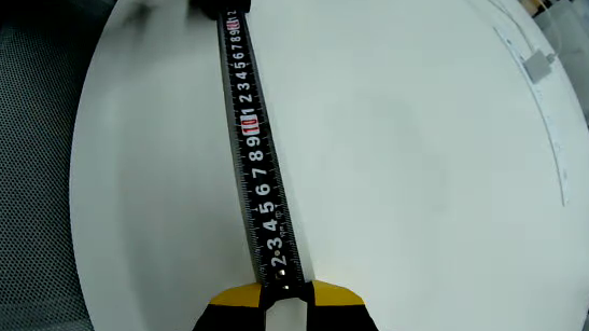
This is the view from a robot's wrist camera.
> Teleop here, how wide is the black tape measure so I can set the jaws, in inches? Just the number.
0.9
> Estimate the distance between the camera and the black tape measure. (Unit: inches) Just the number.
4.7
